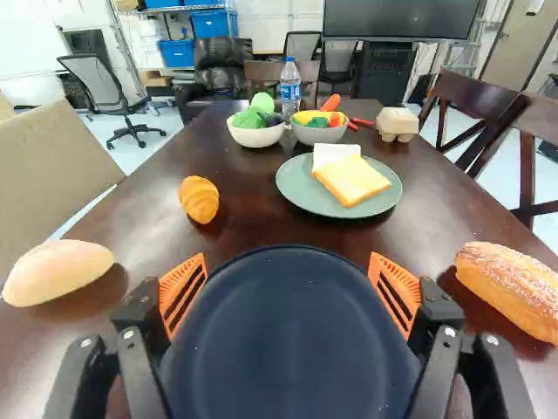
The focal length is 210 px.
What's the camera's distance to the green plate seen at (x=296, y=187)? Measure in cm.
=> 43.3 cm, roughly.
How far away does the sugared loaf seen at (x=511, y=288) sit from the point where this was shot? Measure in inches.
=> Maybe 8.6 in.
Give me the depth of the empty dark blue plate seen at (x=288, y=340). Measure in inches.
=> It's about 8.7 in away.
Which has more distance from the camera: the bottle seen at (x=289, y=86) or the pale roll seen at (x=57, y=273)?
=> The bottle is more distant.
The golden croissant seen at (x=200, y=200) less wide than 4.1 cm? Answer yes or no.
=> no
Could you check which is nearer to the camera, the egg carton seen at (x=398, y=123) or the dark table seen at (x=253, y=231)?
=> It looks like the dark table is nearer.
